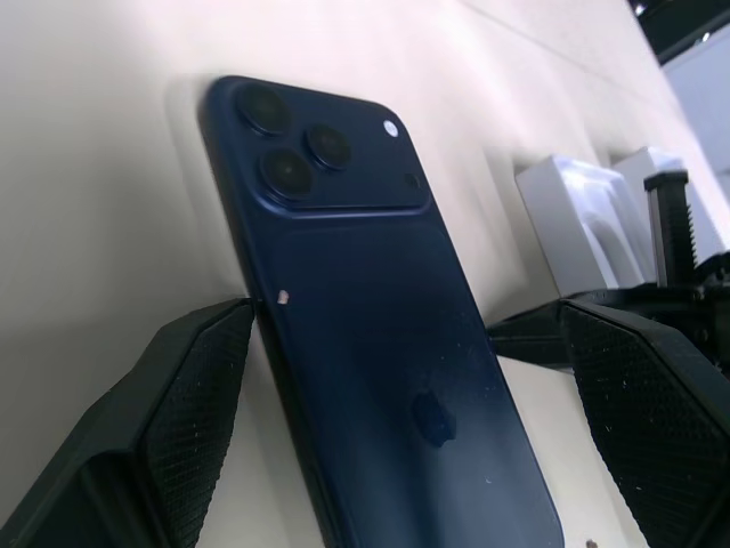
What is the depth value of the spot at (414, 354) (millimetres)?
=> 120 mm
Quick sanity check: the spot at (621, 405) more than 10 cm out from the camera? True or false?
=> False
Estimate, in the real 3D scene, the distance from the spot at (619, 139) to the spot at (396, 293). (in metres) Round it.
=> 0.32 m
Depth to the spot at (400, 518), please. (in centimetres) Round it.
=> 10 cm
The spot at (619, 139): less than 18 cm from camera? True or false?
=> False
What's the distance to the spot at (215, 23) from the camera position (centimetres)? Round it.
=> 13 cm
